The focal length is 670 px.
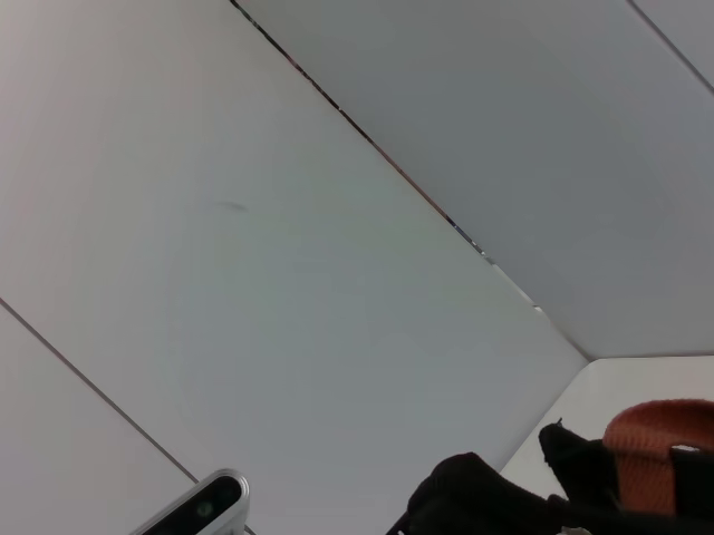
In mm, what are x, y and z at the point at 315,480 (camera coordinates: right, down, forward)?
(-53, 230, 735)

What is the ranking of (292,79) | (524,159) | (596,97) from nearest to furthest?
(596,97) < (524,159) < (292,79)

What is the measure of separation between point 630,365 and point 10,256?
66.1 centimetres

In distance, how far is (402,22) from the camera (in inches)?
23.20

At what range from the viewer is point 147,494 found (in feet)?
2.29

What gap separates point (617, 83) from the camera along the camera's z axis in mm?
471

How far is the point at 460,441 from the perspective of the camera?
0.78 m

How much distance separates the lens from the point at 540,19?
47.7 cm

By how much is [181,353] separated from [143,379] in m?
0.05

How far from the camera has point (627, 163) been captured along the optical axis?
0.52 metres

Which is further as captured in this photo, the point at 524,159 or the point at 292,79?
the point at 292,79

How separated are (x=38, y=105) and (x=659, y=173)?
2.018ft

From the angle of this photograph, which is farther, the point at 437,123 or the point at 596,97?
the point at 437,123

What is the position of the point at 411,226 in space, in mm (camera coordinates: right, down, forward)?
(55, -50, 795)

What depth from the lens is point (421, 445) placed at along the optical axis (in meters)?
0.76

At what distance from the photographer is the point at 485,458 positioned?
77.5 cm

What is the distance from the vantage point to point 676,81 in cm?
43.4

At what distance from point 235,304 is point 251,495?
202 mm

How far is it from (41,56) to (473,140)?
1.544 feet

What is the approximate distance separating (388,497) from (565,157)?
415 mm

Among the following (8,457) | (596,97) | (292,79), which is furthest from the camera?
(292,79)

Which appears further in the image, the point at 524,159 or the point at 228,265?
the point at 228,265

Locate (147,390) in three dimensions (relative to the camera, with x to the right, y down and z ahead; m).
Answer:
(-0.227, 0.127, 0.712)
